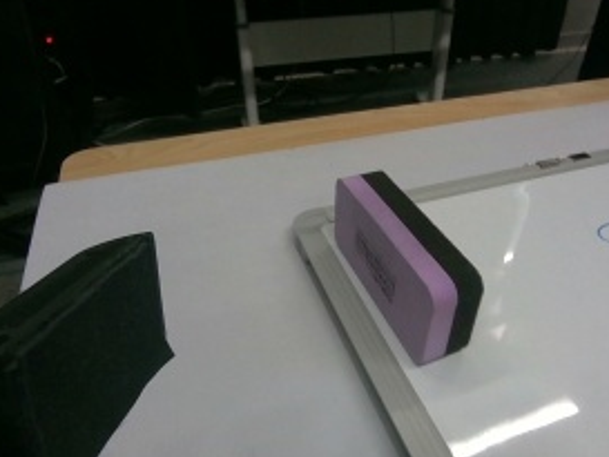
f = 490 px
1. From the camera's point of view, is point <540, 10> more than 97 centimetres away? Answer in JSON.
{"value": true}
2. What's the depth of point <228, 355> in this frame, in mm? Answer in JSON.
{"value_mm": 256}
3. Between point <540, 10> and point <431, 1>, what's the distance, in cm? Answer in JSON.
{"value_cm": 94.1}
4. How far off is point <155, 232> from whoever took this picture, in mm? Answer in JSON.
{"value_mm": 344}
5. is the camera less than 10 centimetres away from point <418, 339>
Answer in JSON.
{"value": false}
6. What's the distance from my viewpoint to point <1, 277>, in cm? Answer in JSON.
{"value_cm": 126.9}
